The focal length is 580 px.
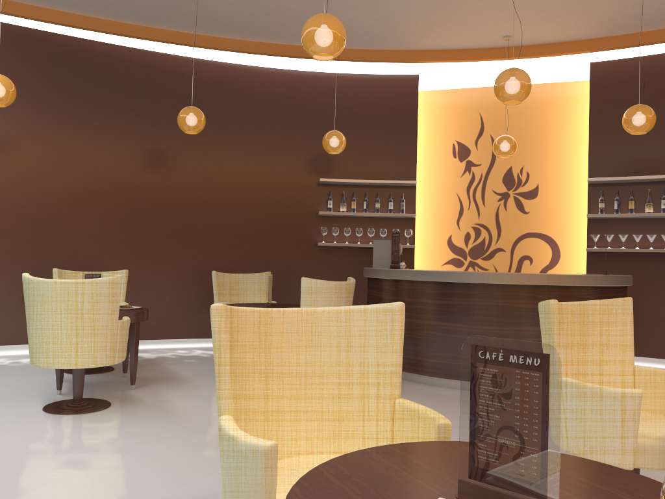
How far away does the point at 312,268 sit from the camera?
797 cm

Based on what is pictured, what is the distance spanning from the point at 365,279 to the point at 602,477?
21.9 ft

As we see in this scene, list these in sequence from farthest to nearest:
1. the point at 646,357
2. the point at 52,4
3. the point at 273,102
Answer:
the point at 273,102 → the point at 646,357 → the point at 52,4

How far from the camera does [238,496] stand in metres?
1.59

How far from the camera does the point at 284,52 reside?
7.57 metres

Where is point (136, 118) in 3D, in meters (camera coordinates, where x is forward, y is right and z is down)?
(7.30, -2.49, -1.66)

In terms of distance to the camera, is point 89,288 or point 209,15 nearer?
point 89,288

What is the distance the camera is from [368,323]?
7.03ft

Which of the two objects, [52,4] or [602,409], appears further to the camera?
[52,4]

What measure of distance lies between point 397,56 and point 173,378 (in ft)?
16.4

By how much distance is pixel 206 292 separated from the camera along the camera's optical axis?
7624 millimetres

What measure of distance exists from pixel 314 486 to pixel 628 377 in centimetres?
228

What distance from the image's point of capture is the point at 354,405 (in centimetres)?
211

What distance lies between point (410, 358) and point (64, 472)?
134 inches

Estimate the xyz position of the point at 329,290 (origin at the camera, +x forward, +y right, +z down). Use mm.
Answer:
(5100, -26, 365)

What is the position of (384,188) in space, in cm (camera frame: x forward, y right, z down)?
(802, 72, -86)

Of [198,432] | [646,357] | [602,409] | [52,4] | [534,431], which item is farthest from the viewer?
[646,357]

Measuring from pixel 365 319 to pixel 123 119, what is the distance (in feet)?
20.0

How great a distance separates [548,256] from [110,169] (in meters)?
6.02

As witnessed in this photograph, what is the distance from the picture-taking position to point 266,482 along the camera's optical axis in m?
1.51

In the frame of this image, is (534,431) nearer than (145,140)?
Yes

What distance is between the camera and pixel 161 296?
292 inches

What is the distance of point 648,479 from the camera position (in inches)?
52.0
